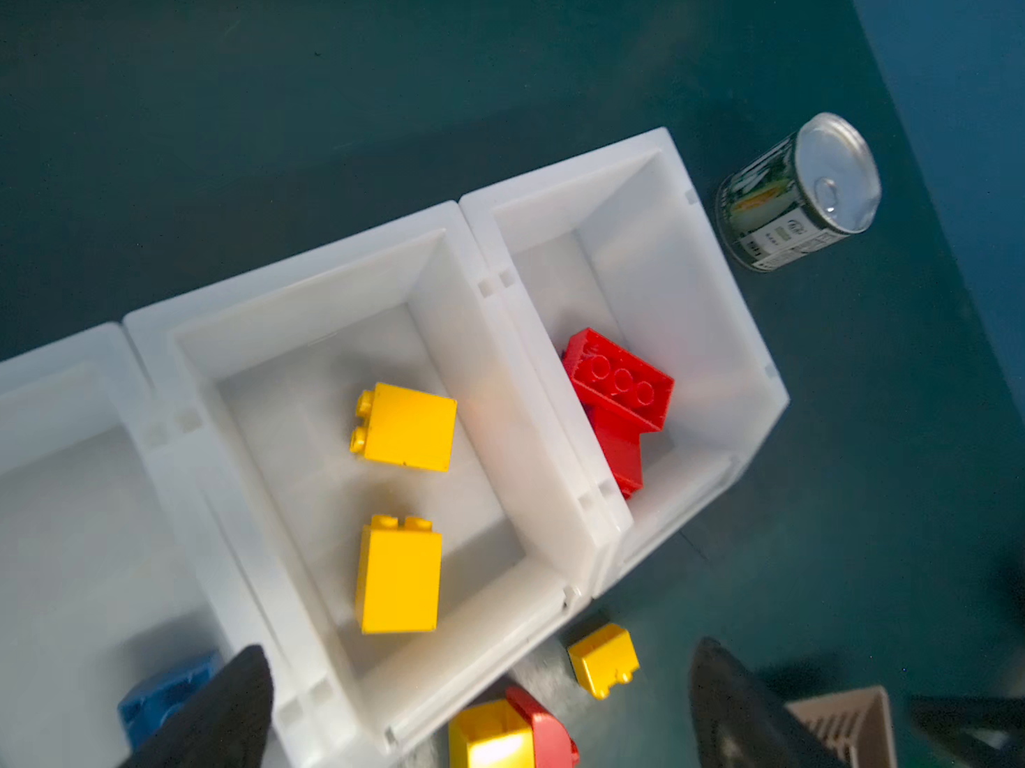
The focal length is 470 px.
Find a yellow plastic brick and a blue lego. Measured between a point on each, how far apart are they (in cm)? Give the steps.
Yellow plastic brick: at (605, 661), depth ≈ 24.7 cm
Blue lego: at (158, 696), depth ≈ 18.0 cm
Difference across the image ≈ 19.2 cm
Depth difference = 24.7 − 18.0 = 6.7 cm
Straight-line distance = √(difference across the image² + depth difference²) = √(19.2² + 6.7²) = 20.3 cm
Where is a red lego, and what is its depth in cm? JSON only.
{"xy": [549, 731], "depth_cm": 21.8}
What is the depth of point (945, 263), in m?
0.42
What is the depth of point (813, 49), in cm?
40.3
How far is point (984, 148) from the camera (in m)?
0.40
